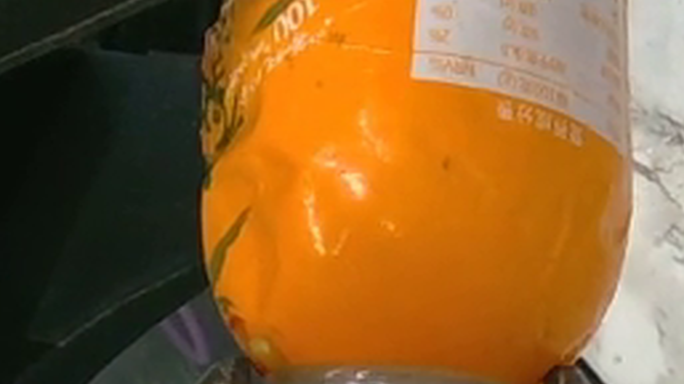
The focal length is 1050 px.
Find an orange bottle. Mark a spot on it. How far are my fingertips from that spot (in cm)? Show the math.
Where the fingertips would meet: at (414, 382), depth ~ 14.9 cm
Orange bottle: at (421, 89), depth ~ 12.6 cm
Forward = object depth - fingertip depth = 12.6 - 14.9 = -2.3 cm
Right of the fingertips ~ 0.2 cm
Down from the fingertips ~ -3.8 cm
Straight-line distance = sqrt(forward**2 + right**2 + down**2) = sqrt((-2.3)**2 + 0.2**2 + (-3.8)**2) = 4.4 cm
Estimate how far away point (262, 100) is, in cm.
13.5
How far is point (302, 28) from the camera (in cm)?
13.3
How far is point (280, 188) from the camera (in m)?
0.13
